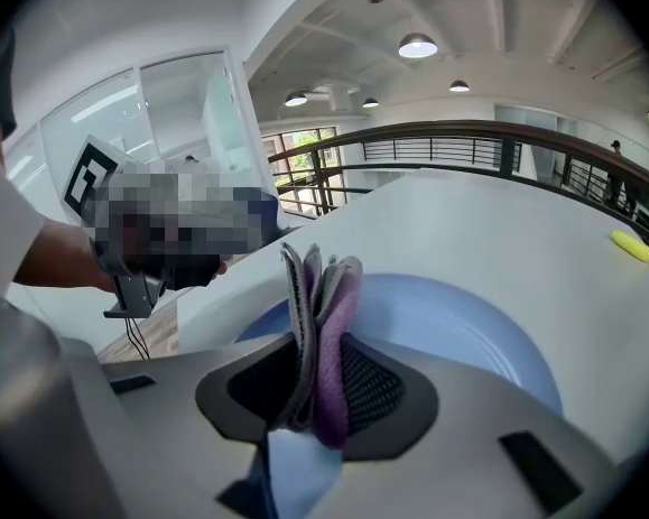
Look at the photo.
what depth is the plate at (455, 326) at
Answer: 119 millimeters
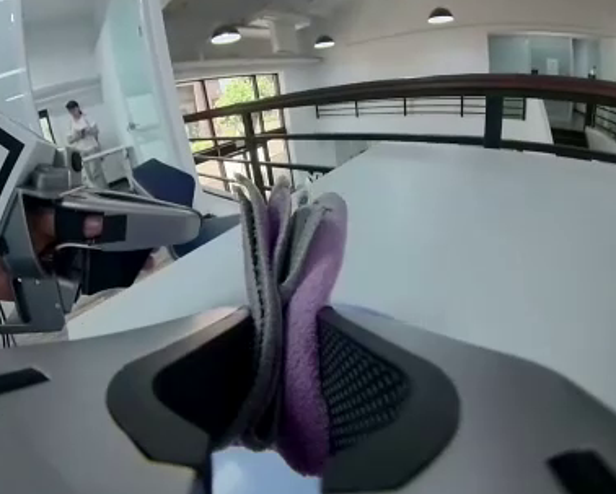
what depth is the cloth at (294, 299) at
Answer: 107 millimeters
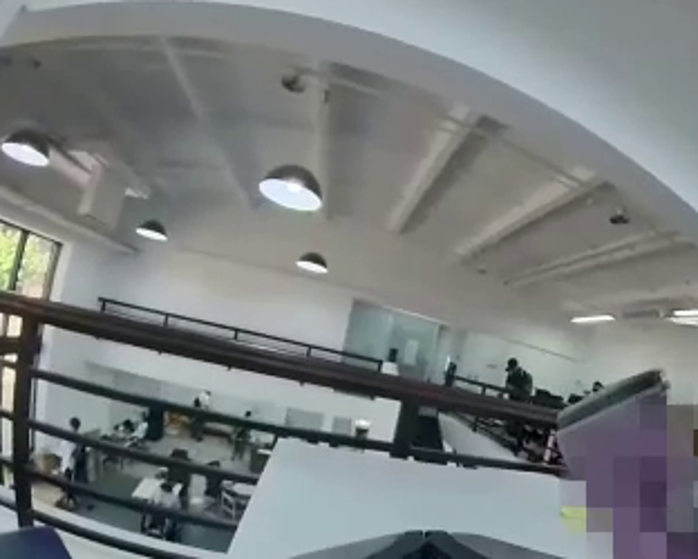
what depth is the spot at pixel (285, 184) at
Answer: 2804 millimeters
